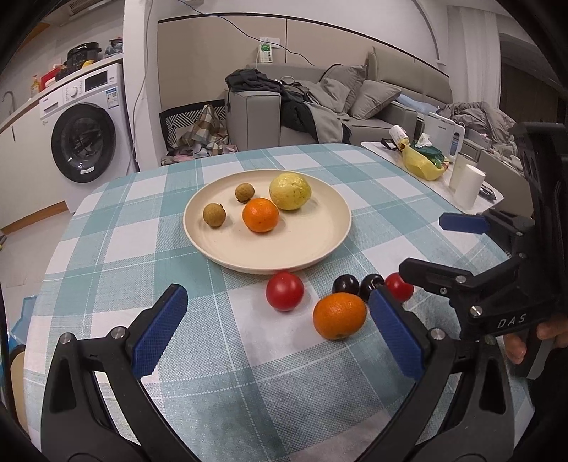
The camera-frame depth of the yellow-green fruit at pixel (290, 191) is three hundred eight millimetres.
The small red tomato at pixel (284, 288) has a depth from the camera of one hundred ninety-seven millimetres.
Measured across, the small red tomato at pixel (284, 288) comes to thirty-five millimetres.
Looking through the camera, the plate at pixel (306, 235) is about two hundred ninety-six millimetres away.
